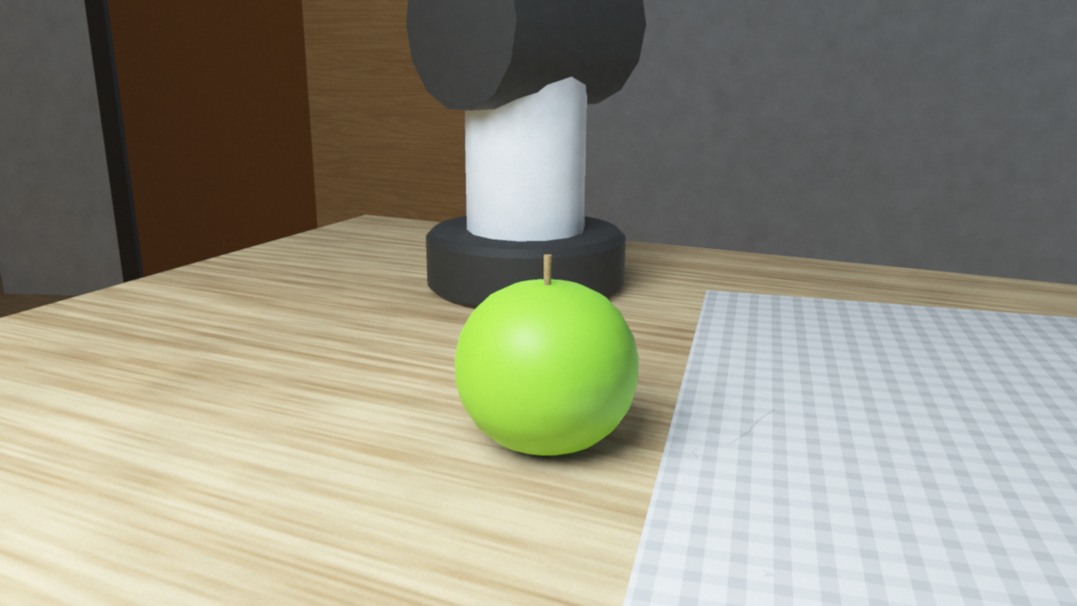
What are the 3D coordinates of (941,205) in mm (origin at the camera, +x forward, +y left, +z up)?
(2570, -1230, 297)

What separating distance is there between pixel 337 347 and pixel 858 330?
258 mm

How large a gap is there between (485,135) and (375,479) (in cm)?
23.2

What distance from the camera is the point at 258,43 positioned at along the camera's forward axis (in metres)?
1.670

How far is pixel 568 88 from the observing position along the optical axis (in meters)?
0.445

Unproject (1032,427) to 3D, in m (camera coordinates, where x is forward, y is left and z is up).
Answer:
(0.316, -0.186, -0.047)

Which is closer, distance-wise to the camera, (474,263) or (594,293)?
(594,293)

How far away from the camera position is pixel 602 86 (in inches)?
18.44

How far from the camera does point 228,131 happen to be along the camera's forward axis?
1.759 metres

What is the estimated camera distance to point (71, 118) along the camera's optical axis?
270.4cm

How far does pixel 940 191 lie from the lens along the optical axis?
255.8 centimetres

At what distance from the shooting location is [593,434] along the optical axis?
275 millimetres

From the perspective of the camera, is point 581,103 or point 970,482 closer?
point 970,482

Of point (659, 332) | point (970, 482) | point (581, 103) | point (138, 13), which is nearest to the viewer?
point (970, 482)

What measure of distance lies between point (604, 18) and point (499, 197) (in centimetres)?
10.8

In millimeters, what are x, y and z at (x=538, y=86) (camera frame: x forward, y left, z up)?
(434, 0, 112)

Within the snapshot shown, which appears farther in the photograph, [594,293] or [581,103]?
[581,103]

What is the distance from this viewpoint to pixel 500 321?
0.886ft

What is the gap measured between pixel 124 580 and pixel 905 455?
0.248m

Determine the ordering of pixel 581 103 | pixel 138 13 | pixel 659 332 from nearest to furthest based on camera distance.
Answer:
pixel 659 332 → pixel 581 103 → pixel 138 13

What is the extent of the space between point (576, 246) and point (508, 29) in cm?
11.6

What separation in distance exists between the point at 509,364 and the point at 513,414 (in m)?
0.016

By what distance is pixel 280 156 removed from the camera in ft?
5.645
